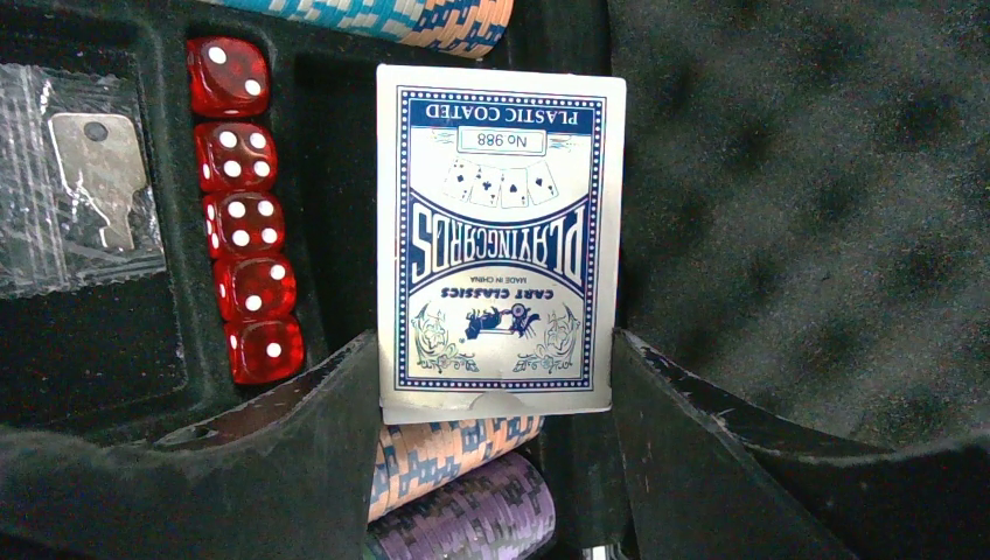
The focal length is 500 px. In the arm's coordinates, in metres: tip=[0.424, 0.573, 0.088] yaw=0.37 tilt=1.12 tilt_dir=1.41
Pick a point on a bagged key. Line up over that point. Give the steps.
Bagged key: pixel (82, 198)
Spot straight below the gripper: (497, 339)
Error right in the picture ≈ -0.091 m
Error up in the picture ≈ 0.037 m
Picture right, in the arm's axes = (cos(yaw), sin(yaw)) = (cos(0.37), sin(0.37)) = (0.932, 0.362)
Picture up, in the arm's axes = (-sin(yaw), cos(yaw)) = (-0.362, 0.932)
Move = error right × picture right + error up × picture up = -0.091 × (0.932, 0.362) + 0.037 × (-0.362, 0.932) = (-0.098, 0.002) m
Target = tip + move = (0.424, 0.573) + (-0.098, 0.002) = (0.326, 0.575) m
Length of the move = √((-0.098)² + 0.002²) = 0.098 m
Lined up already (within 0.02 m)? 0.098 ≥ 0.02, so no
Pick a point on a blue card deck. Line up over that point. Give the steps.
Blue card deck: pixel (500, 239)
Spot straight below the gripper: (497, 339)
Error right in the picture ≈ -0.012 m
Error up in the picture ≈ 0.028 m
Picture right, in the arm's axes = (cos(yaw), sin(yaw)) = (cos(0.37), sin(0.37)) = (0.932, 0.362)
Picture up, in the arm's axes = (-sin(yaw), cos(yaw)) = (-0.362, 0.932)
Move = error right × picture right + error up × picture up = -0.012 × (0.932, 0.362) + 0.028 × (-0.362, 0.932) = (-0.021, 0.022) m
Target = tip + move = (0.424, 0.573) + (-0.021, 0.022) = (0.403, 0.595) m
Length of the move = √((-0.021)² + 0.022²) = 0.030 m
Lined up already (within 0.02 m)? 0.030 ≥ 0.02, so no
